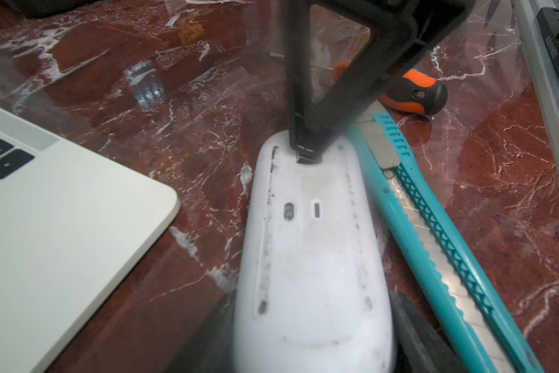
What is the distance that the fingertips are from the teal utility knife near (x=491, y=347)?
It's 66 millimeters.
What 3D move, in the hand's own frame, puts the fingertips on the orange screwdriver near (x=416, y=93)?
Shift 70 millimeters right, 48 millimeters up and 108 millimeters forward.
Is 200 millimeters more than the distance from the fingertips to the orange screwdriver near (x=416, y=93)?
Yes
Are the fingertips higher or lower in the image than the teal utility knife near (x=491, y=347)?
The fingertips are higher in the image.
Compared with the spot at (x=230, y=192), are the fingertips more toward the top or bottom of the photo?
The fingertips are nearer the bottom of the photo than the spot at (x=230, y=192).
